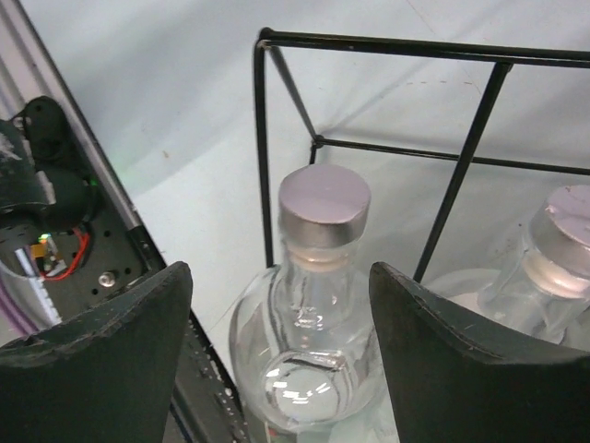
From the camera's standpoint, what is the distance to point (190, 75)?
1.183ft

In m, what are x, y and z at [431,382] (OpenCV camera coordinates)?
(0.029, 0.035, 0.086)

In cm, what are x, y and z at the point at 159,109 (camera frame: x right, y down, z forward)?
(-12.6, -10.5, 36.5)

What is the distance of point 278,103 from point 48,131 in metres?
0.223

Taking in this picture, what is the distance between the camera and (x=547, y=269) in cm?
14.7

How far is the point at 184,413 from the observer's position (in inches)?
14.35

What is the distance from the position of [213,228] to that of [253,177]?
0.194 feet

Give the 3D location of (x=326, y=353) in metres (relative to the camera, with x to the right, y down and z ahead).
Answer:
(0.015, 0.063, 0.189)

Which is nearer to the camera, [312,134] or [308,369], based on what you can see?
[308,369]

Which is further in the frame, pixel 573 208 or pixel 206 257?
pixel 206 257

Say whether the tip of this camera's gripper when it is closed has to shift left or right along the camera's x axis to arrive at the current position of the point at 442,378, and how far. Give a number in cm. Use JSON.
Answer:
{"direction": "right", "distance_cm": 3.6}

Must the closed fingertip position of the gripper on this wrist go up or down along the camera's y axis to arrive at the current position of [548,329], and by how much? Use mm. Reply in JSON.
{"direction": "down", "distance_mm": 27}

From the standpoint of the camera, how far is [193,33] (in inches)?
14.13

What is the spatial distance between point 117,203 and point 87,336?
0.320m

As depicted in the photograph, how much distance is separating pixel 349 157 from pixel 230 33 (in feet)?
0.509

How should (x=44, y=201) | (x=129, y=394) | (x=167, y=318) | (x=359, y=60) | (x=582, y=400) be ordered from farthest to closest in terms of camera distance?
(x=359, y=60) → (x=44, y=201) → (x=167, y=318) → (x=129, y=394) → (x=582, y=400)

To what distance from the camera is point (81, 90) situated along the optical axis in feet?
1.232

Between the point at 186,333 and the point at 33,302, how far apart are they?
0.164 metres

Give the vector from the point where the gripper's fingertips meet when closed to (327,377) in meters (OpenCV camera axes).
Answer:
(0.022, 0.057, 0.044)

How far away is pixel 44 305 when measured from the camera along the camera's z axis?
381mm

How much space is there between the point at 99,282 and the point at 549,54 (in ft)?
1.232

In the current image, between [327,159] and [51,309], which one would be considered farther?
[51,309]

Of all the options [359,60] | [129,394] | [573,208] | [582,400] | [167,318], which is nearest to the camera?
[582,400]

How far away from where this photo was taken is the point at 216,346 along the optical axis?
1.190ft

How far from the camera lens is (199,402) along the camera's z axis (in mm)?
363

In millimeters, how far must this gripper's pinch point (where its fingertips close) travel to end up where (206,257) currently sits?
227

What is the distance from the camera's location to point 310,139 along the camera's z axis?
0.347 m
